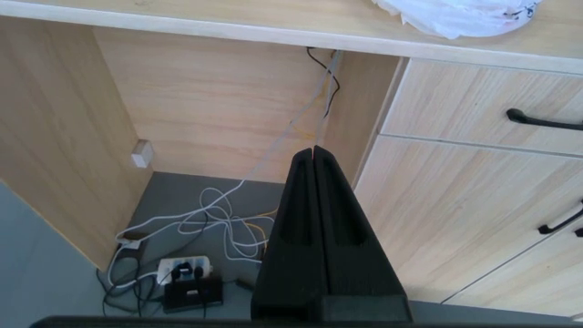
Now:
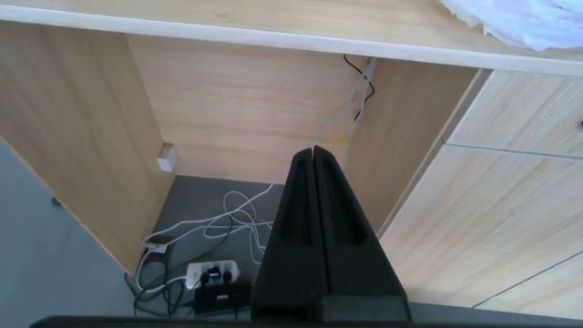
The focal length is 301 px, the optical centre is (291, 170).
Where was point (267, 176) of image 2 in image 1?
[241, 172]
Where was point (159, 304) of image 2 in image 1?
[129, 299]
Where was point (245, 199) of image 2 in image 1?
[220, 195]
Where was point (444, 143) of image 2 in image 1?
[379, 134]
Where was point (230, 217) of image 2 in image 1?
[206, 213]
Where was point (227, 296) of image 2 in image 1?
[196, 291]
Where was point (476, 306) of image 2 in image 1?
[445, 301]
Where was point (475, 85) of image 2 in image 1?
[398, 74]
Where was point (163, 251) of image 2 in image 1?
[136, 246]
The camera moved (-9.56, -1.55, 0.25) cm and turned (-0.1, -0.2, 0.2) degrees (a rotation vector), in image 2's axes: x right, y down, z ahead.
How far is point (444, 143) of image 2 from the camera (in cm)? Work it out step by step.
In image 1: (379, 134)
Lens distortion: small
With the camera's turn undone = (379, 134) rotated by (0.1, 0.2, -0.2) degrees = (380, 133)
Shift in x = 380 - 444 = -64 px
Pixels from centre = 380 - 291 = 89 px
Depth = (focal length × move right - pixels from centre × move ahead) / shift = (301 × (-9.56) - 89 × 0.25) / (-64) = (-2877.56 - 22.25) / (-64) = -2899.81 / (-64) = 45.3 cm
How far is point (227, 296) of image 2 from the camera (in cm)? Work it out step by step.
In image 1: (196, 291)
Lens distortion: small
With the camera's turn undone = (196, 291) rotated by (0.1, 0.2, -0.2) degrees = (198, 291)
Shift in x = 198 - 227 = -29 px
Pixels from centre = 198 - 291 = -93 px
Depth = (focal length × move right - pixels from centre × move ahead) / shift = (301 × (-9.56) - (-93) × 0.25) / (-29) = (-2877.56 - (-23.25)) / (-29) = -2854.31 / (-29) = 98.4 cm
